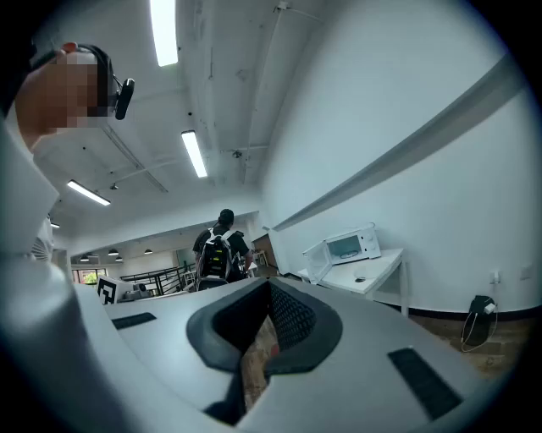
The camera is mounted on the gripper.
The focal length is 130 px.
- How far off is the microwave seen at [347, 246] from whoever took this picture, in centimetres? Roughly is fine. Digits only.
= 121
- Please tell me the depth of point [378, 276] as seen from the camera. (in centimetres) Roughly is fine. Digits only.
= 60
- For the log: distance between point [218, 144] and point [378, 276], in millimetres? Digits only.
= 3078
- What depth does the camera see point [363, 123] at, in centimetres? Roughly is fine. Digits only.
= 76
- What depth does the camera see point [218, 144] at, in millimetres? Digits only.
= 2341
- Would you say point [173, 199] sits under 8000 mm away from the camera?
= Yes.
